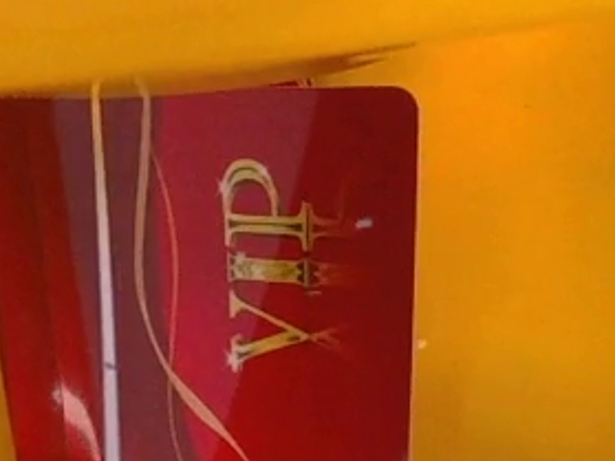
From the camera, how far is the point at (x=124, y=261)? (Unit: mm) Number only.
136
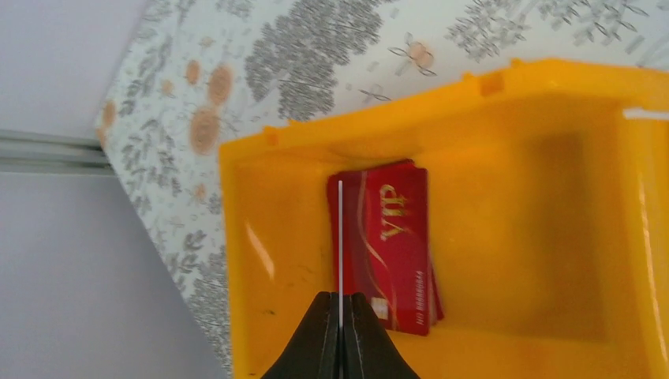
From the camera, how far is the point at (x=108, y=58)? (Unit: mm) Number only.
347
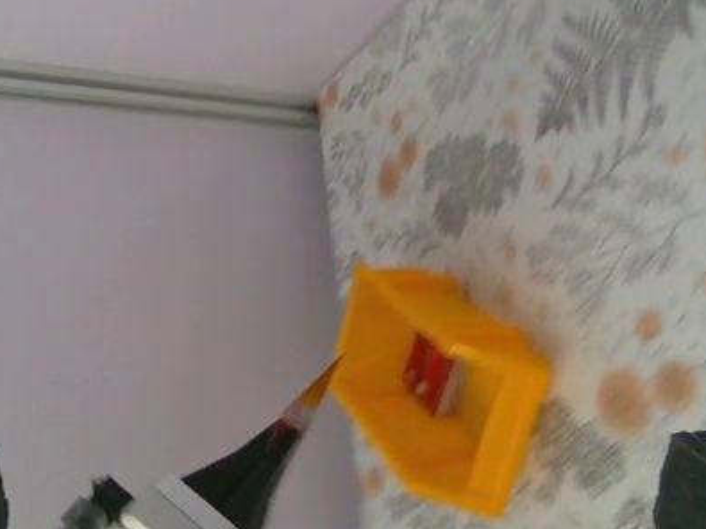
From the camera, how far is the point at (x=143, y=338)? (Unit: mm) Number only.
746
